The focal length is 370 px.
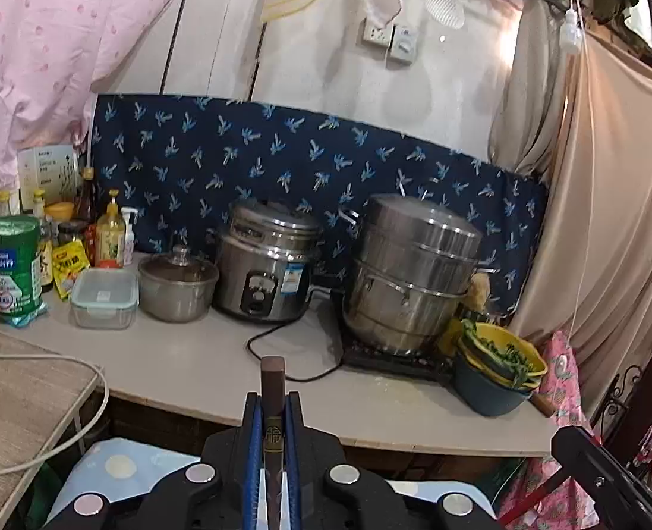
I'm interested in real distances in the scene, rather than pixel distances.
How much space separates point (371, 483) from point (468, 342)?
0.778 m

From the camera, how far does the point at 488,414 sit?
0.734m

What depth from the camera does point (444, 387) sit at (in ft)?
2.668

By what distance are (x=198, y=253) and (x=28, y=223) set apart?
58.1 cm

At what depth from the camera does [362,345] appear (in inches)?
31.62

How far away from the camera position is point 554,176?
989mm

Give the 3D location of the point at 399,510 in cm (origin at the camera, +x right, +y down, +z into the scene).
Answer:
(1.7, 5.0, 6.3)

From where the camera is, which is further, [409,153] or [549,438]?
[409,153]

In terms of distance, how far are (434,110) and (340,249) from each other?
0.568 meters

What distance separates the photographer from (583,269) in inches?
37.96

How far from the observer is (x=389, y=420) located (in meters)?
0.644

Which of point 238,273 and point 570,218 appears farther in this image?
point 570,218

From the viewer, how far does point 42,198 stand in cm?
63.8

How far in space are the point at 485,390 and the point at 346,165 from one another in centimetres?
68.7

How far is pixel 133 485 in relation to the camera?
38.2 cm

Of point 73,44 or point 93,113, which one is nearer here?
point 73,44

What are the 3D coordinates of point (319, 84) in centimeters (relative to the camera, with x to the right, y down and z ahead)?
(-0.4, -56.5, 104.6)
